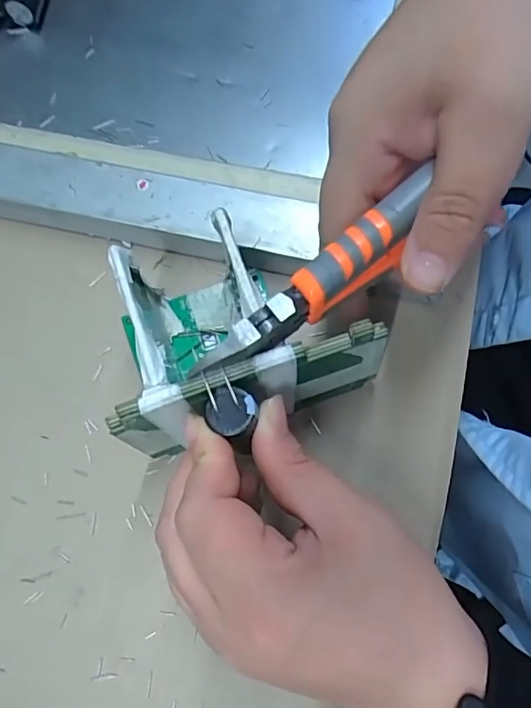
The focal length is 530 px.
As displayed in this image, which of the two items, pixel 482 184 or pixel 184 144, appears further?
pixel 184 144

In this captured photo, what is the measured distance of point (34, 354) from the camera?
0.274m

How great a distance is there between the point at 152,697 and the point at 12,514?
3.98 inches

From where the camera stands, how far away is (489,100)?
5.91 inches

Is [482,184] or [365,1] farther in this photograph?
[365,1]

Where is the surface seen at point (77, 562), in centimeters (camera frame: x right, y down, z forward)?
(-8.1, 9.3, 23.1)

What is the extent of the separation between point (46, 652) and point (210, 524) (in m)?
0.127

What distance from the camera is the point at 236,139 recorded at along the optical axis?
29.5 centimetres

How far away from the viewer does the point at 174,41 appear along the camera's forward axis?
0.320 metres

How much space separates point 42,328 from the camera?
277 millimetres

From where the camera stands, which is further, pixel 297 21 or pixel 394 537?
pixel 297 21

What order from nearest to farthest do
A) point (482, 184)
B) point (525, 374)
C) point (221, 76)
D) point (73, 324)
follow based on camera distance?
point (482, 184)
point (525, 374)
point (73, 324)
point (221, 76)

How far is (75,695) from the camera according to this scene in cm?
21.3

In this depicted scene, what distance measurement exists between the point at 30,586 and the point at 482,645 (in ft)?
0.616

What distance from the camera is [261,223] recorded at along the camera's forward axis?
10.01 inches

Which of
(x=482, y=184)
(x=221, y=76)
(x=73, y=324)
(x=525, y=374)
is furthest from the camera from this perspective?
(x=221, y=76)

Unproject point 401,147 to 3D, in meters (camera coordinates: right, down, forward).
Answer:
(0.044, -0.064, 0.173)

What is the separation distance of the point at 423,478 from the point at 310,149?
178 mm

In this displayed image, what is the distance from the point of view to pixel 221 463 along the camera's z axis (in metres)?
0.171

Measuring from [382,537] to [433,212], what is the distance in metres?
0.105

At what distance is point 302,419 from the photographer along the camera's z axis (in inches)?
9.59

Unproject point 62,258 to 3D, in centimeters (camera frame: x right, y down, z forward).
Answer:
(-10.0, -4.5, 28.4)

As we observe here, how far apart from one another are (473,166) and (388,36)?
49mm
